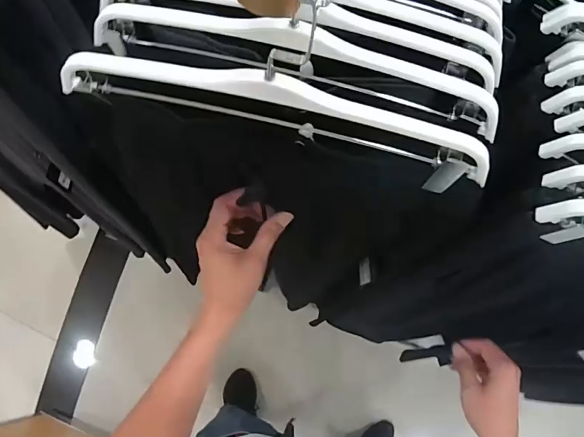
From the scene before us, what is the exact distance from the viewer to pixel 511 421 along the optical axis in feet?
1.37

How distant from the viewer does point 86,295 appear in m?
1.37

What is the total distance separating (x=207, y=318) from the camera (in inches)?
17.58

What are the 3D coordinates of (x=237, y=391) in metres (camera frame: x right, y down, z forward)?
(-0.168, 0.556, 1.341)

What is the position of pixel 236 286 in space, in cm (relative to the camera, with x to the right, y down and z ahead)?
(-5.6, 6.9, 44.6)

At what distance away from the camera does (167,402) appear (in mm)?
412

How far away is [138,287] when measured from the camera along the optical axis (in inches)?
54.98

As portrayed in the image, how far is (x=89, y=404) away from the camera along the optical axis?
4.241ft

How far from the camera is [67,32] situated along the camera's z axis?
49.6 cm

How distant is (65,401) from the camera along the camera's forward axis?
4.195 feet

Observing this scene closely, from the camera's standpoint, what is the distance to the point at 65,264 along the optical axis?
54.25 inches

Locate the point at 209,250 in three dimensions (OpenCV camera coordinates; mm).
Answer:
(-85, 34, 455)
